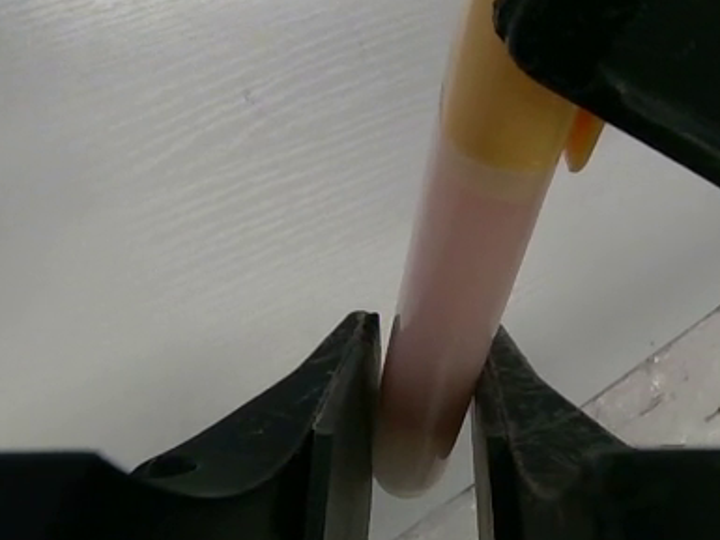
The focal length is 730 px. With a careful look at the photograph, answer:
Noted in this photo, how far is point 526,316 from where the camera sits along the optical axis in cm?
33.1

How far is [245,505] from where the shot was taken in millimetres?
62

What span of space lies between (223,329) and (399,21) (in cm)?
14.3

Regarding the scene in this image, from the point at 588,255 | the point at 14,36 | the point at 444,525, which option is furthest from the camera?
the point at 588,255

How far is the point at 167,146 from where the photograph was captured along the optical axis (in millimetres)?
268

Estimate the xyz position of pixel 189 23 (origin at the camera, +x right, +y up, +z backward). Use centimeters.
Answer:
(-6.0, 8.9, -26.9)

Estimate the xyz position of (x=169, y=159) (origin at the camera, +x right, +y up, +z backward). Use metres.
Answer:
(-0.067, 0.039, -0.268)

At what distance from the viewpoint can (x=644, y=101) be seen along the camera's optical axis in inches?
2.53

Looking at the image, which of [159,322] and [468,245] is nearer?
[468,245]

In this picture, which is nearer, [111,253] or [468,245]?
[468,245]

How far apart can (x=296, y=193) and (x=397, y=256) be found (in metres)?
0.05

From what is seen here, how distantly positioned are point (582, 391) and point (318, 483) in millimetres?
283

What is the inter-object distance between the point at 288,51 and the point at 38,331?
0.436 ft

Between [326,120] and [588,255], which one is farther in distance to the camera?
[588,255]

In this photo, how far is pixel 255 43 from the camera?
0.28 meters

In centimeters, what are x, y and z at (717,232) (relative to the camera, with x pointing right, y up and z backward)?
(19.5, 2.0, -37.8)

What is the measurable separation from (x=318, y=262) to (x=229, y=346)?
4.6 centimetres

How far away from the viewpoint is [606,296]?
0.35 meters

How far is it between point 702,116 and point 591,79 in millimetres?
11

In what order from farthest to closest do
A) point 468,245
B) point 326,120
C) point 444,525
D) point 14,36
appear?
point 444,525
point 326,120
point 14,36
point 468,245

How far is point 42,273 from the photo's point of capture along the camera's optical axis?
255mm

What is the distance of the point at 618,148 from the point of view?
34.8 centimetres

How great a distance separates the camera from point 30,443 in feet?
0.84
